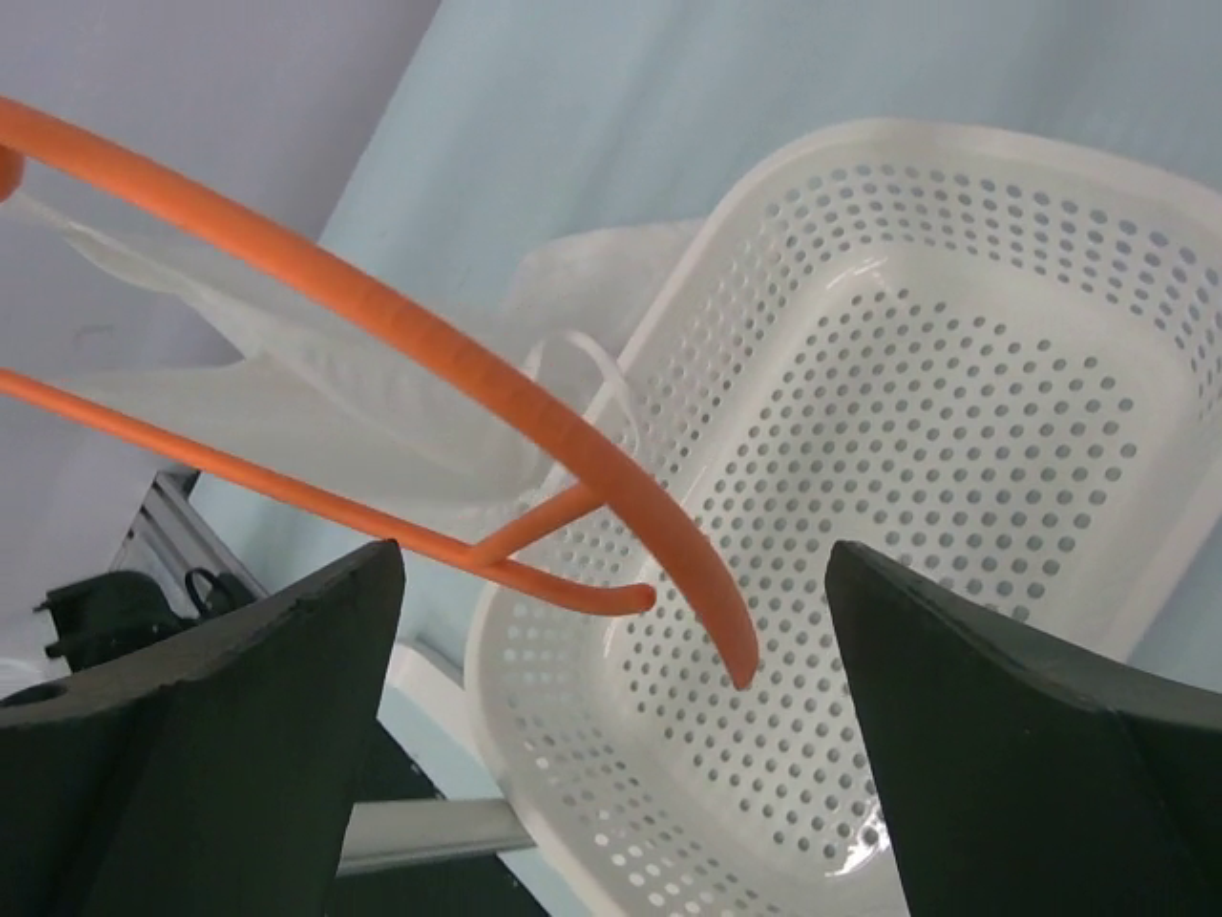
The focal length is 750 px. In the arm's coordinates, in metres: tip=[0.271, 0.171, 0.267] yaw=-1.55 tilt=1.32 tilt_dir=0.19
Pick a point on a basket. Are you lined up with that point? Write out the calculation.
Basket: at (930, 344)
Spot straight below the gripper: (907, 665)
Offset right in the picture ≈ 0.035 m
Offset up in the picture ≈ 0.154 m
Picture right, in the arm's axes = (cos(yaw), sin(yaw)) = (cos(-1.55), sin(-1.55)) = (0.021, -1.000)
Picture up, in the arm's axes = (-sin(yaw), cos(yaw)) = (1.000, 0.021)
Move = offset right × picture right + offset up × picture up = 0.035 × (0.021, -1.000) + 0.154 × (1.000, 0.021) = (0.155, -0.032) m
Goal = tip + move = (0.271, 0.171) + (0.155, -0.032) = (0.426, 0.139) m
Distance to move = √(0.155² + (-0.032)²) = 0.158 m
Lined up (within 0.02 m)? 0.158 ≥ 0.02, so no
